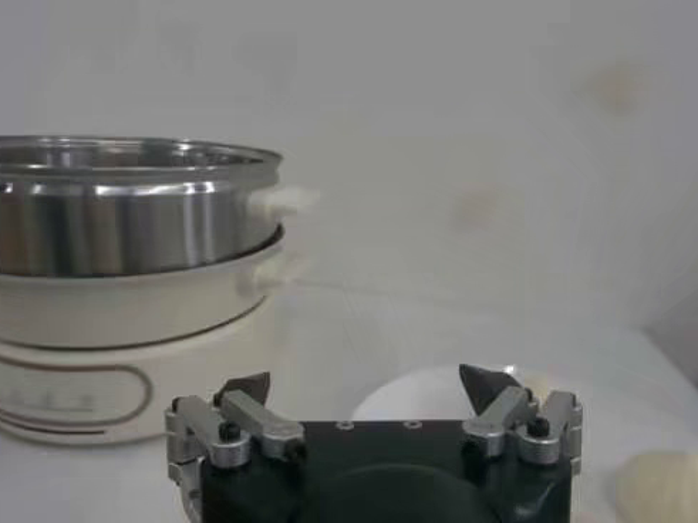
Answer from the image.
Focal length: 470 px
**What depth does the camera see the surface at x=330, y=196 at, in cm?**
71.8 cm

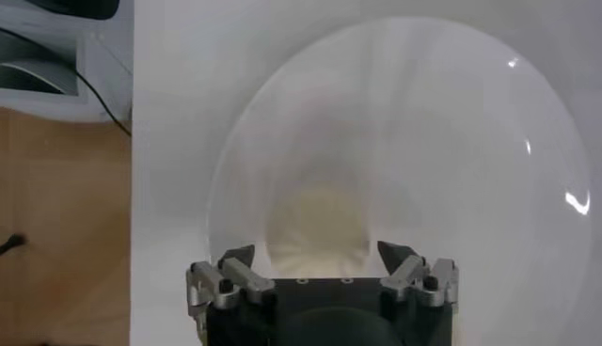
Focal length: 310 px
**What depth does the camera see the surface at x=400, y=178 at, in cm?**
25.4 cm

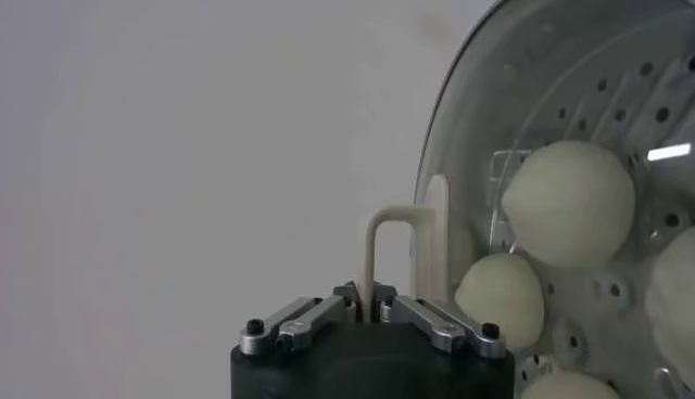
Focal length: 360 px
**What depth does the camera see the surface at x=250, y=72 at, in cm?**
50.1 cm

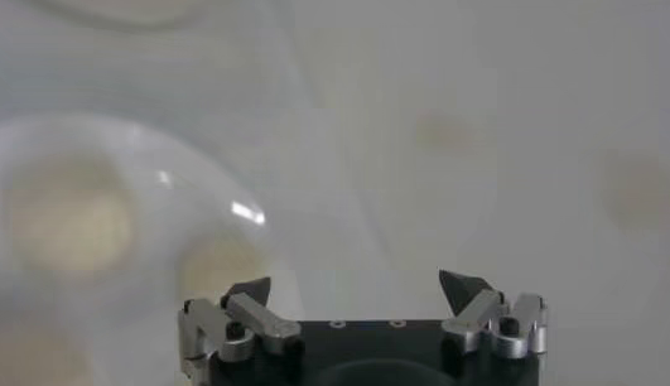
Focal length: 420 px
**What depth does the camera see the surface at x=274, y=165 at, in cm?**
52.5 cm

